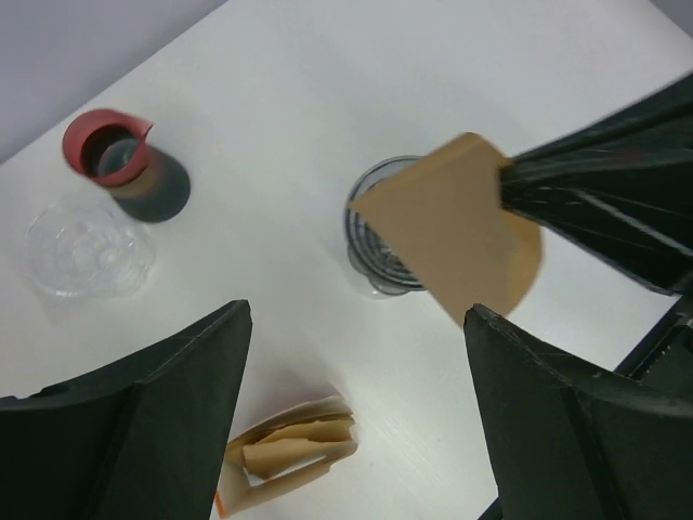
Input: The spot at (391, 464) is how far from the camera (cm)? Just the number.
Output: 48.3
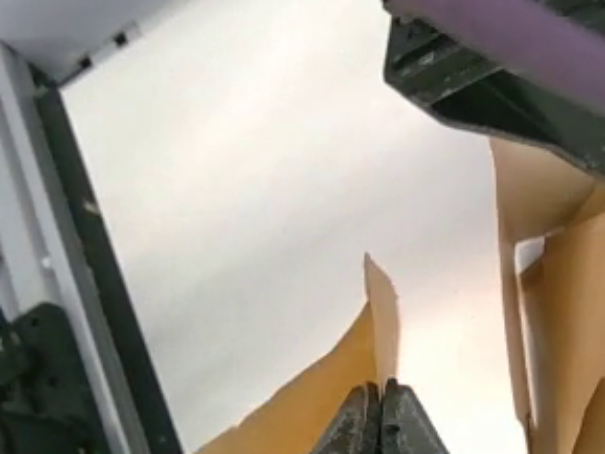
Input: The spot at (26, 28) is how far from the camera (cm)? Just the number.
Output: 61.6
